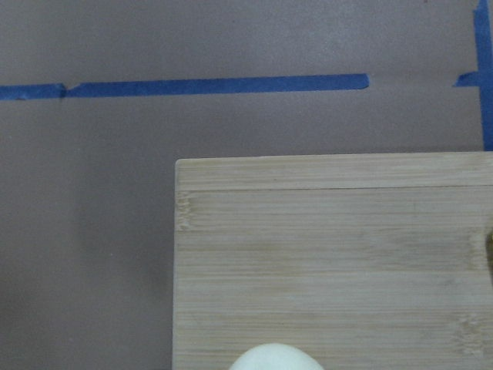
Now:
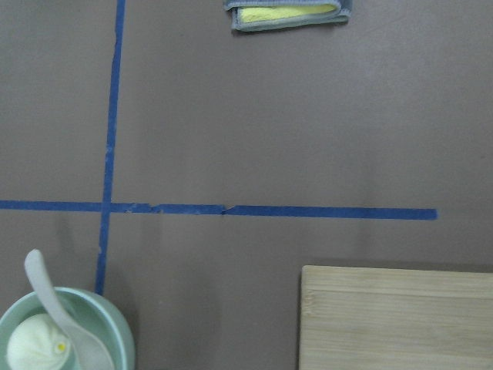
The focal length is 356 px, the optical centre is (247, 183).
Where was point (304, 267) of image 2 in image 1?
[178, 161]
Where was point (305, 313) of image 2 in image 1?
[179, 226]
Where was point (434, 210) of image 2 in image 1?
[364, 76]
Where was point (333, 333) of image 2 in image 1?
[221, 253]
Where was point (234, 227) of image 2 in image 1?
[79, 116]
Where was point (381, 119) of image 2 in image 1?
out of view
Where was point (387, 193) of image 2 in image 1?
[300, 56]
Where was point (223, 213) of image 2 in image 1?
[62, 96]
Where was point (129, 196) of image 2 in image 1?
out of view
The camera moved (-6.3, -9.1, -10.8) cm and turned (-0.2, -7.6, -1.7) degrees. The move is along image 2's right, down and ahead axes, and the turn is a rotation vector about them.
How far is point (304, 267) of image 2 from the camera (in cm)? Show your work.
In image 1: (178, 161)
Lens distortion: small
Without the rotation = (178, 161) rotated by (0.2, 7.6, 1.7) degrees = (227, 159)
Parallax in y = 159 − 267 = -108 px
Pixels from centre = 159 − 183 = -24 px
Depth = (focal length × move down − pixels from centre × move ahead) / parallax = (356 × (-9.1) − (-24) × (-10.8)) / (-108) = (-3239.6 − 259.2) / (-108) = -3498.8 / (-108) = 32.4 cm
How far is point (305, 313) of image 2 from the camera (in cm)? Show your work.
In image 1: (179, 226)
Lens distortion: small
Without the rotation = (179, 226) rotated by (0.2, 7.6, 1.7) degrees = (226, 223)
Parallax in y = 223 − 313 = -90 px
Pixels from centre = 223 − 183 = 40 px
Depth = (focal length × move down − pixels from centre × move ahead) / parallax = (356 × (-9.1) − 40 × (-10.8)) / (-90) = (-3239.6 − (-432)) / (-90) = -2807.6 / (-90) = 31.2 cm
